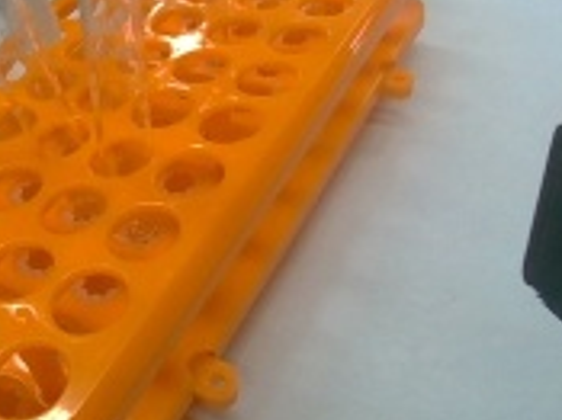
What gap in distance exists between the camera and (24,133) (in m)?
0.200

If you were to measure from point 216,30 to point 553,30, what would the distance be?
0.145 m

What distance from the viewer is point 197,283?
16.2 cm

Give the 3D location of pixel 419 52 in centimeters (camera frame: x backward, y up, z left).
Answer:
(-29.9, 6.5, -5.5)

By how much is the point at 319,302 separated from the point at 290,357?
0.066 feet

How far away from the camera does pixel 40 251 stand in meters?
0.167

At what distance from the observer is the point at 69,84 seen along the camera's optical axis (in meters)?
0.216

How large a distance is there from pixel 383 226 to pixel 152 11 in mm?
109

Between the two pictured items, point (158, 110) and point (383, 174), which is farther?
point (383, 174)

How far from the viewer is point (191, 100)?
0.673ft

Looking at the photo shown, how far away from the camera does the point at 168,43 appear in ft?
0.746

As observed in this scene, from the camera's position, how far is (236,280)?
192 millimetres

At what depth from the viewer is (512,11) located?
12.35 inches

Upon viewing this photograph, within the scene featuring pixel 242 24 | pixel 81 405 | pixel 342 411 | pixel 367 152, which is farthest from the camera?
pixel 367 152

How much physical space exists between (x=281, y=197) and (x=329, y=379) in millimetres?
53

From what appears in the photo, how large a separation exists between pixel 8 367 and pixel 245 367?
0.074 m

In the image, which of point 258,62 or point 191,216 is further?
point 258,62

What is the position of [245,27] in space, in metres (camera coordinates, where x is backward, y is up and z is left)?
(-0.237, 0.062, 0.012)

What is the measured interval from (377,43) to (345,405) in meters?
0.116

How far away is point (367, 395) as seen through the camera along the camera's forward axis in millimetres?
193

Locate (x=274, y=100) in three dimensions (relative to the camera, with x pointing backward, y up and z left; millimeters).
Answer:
(-200, 31, 2)

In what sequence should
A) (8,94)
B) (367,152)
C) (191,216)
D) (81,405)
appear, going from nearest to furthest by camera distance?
(81,405) < (191,216) < (8,94) < (367,152)

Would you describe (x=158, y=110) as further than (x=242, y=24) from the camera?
No
